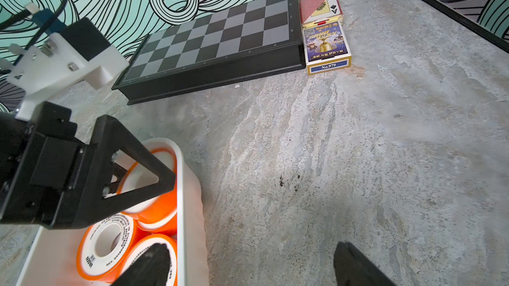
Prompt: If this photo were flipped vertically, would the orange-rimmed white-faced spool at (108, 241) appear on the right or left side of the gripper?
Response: left

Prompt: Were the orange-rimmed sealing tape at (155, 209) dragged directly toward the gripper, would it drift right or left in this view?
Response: right

